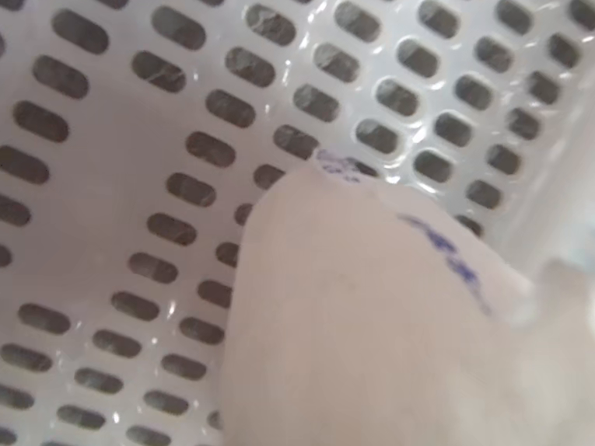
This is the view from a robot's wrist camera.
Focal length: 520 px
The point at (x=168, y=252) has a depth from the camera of 13.1 centimetres.
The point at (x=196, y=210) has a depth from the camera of 12.7 centimetres.
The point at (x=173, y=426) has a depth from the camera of 14.9 centimetres.
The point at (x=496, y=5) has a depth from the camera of 11.3 centimetres.
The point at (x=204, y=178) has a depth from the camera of 12.4 centimetres.
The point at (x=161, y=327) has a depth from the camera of 13.8 centimetres.
